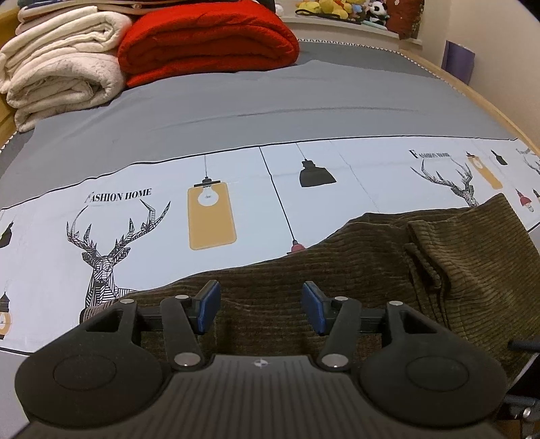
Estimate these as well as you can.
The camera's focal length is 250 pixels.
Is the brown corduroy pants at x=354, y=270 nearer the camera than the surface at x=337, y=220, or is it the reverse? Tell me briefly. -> That's the brown corduroy pants at x=354, y=270.
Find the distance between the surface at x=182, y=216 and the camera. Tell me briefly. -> The camera is 32.8 cm from the surface at x=182, y=216.
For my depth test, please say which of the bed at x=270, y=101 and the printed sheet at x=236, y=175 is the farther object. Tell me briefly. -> The bed sits farther back.
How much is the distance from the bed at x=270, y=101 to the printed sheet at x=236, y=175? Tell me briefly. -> ~27.6 cm
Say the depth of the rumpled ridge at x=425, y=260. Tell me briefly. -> 21.4 cm from the camera.
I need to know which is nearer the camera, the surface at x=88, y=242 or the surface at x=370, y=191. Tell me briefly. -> Looks like the surface at x=88, y=242.
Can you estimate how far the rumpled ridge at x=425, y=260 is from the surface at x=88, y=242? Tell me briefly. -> Looks like 42.4 cm.
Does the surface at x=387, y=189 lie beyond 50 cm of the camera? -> nope
